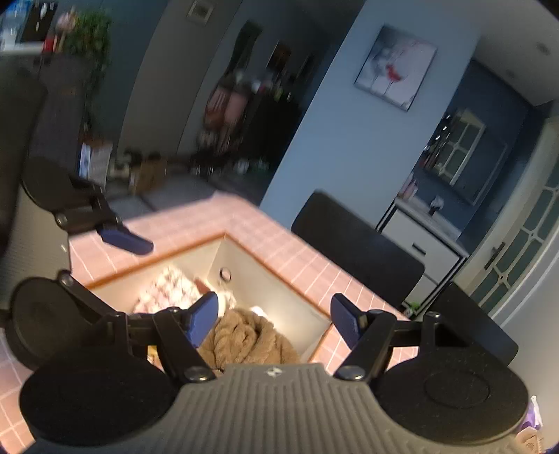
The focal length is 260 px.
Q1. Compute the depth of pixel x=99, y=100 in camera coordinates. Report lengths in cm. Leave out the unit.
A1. 129

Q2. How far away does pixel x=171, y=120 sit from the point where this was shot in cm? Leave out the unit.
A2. 198

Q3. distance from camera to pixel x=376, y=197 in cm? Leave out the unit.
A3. 162

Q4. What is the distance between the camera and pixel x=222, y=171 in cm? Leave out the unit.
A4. 253

